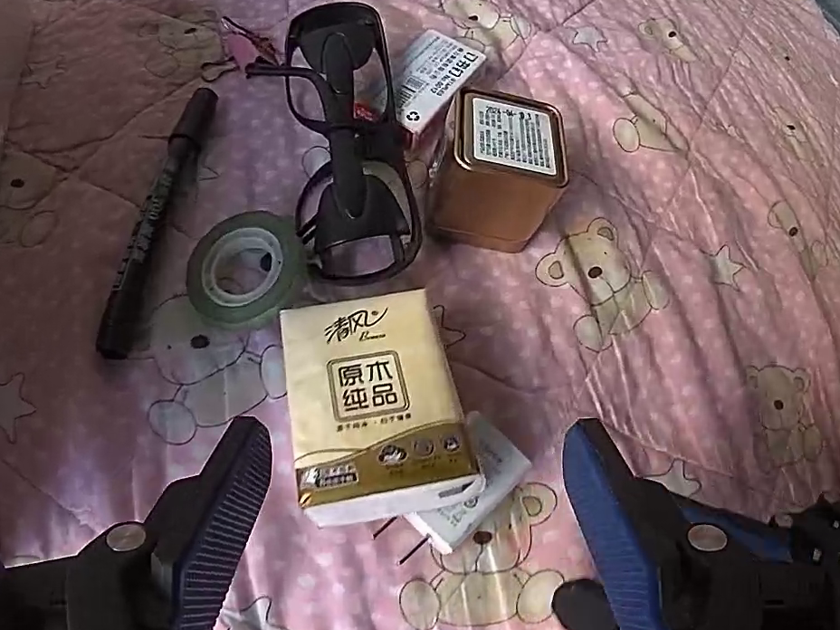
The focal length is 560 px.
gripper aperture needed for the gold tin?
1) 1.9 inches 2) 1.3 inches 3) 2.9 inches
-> 1)
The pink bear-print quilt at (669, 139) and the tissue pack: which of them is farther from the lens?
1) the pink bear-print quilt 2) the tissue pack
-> 1)
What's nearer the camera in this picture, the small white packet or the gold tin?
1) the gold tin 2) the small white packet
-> 1)
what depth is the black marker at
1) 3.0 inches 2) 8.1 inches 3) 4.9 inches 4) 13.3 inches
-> 2)
